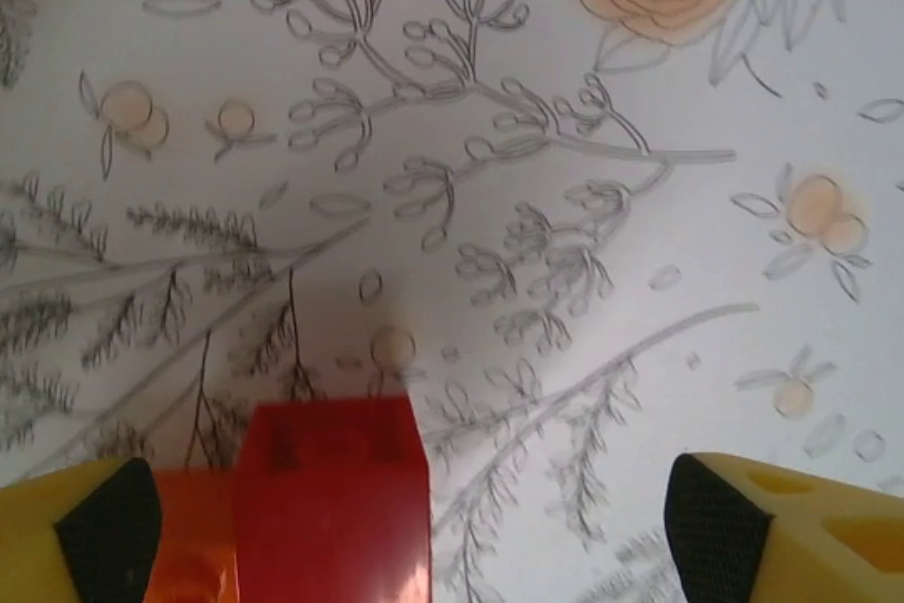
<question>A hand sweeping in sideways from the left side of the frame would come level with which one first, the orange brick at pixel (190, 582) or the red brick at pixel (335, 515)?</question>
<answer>the orange brick</answer>
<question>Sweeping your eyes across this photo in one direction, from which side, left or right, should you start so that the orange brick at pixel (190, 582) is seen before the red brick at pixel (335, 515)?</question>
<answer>left</answer>
